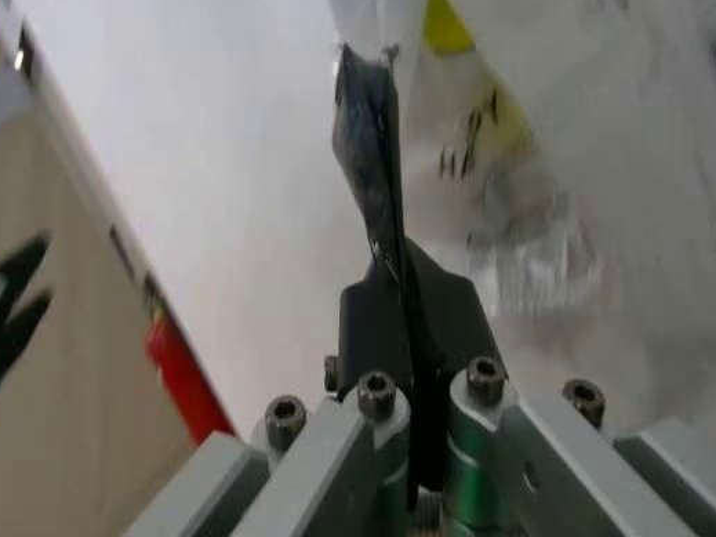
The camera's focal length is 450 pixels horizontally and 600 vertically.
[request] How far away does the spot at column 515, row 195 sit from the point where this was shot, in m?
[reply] It's roughly 0.407 m from the lens.
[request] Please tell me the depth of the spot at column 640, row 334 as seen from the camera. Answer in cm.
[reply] About 37.5 cm.
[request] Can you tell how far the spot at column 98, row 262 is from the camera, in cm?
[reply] The depth is 199.5 cm.
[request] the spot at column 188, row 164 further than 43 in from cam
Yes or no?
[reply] No.
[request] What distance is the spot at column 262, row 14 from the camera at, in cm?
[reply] Estimated at 51.1 cm.
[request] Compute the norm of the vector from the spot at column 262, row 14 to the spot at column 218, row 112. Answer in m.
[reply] Roughly 0.146 m in a straight line.
